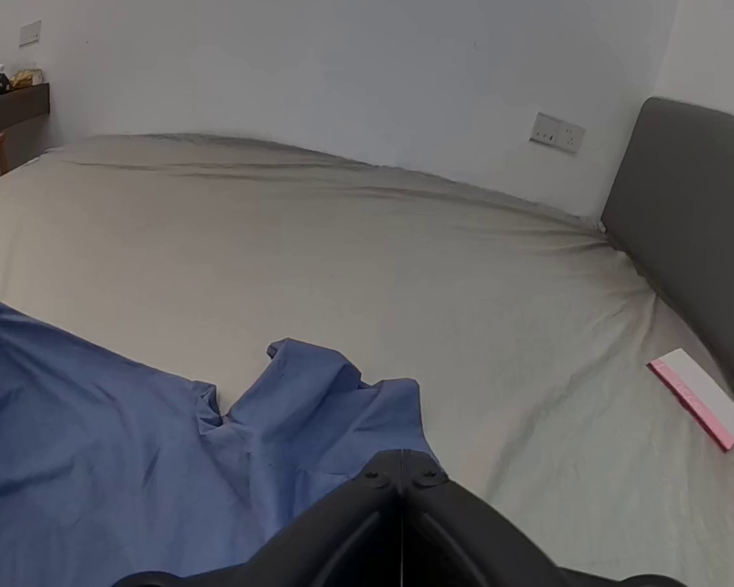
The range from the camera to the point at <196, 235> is 60.3 cm.
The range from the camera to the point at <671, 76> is 74.4 cm.
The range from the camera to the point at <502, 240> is 79.3 cm.
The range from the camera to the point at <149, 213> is 64.6 cm.
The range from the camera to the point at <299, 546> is 6.2 cm.
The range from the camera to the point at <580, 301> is 62.2 cm.
